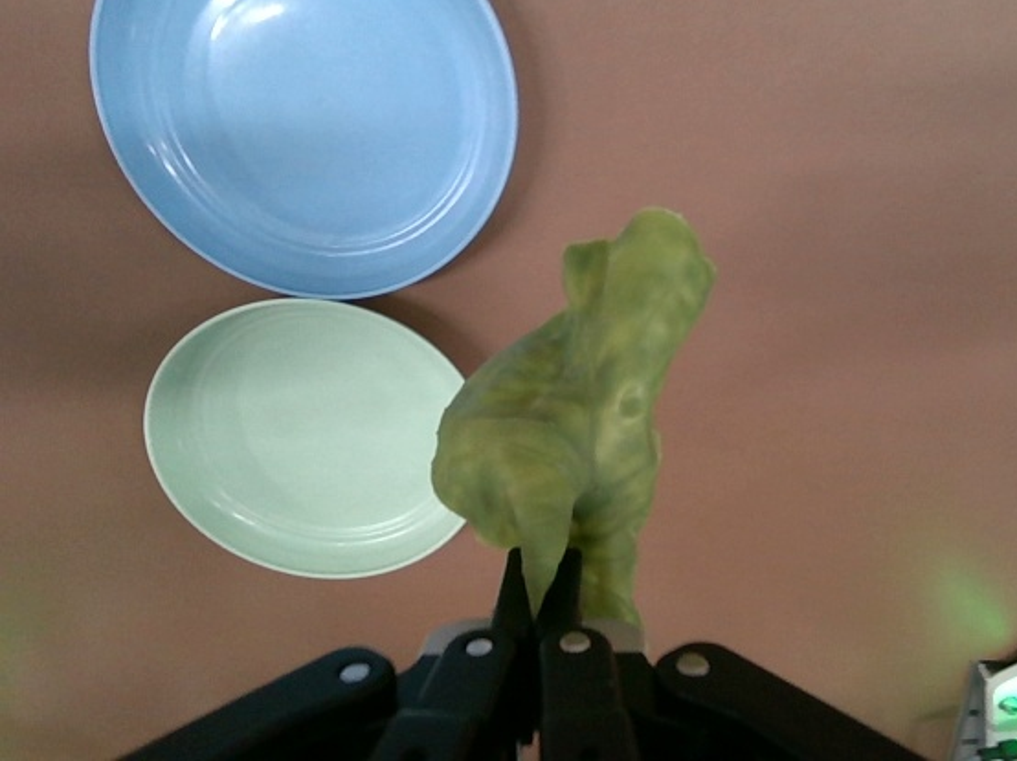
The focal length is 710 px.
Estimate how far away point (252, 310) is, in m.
0.38
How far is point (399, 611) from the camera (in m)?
0.51
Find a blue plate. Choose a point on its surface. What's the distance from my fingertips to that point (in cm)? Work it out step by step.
Where the fingertips would meet: pixel (544, 582), depth ~ 16.4 cm
Blue plate: pixel (303, 74), depth ~ 34.8 cm
Ahead = object depth - fingertip depth = 34.8 - 16.4 = 18.4 cm
Right of the fingertips ~ -13.1 cm
Down from the fingertips ~ -18.3 cm
Straight-line distance = sqrt(ahead**2 + right**2 + down**2) = sqrt(18.4**2 + (-13.1)**2 + (-18.3)**2) = 29.1 cm
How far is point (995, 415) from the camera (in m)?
0.47
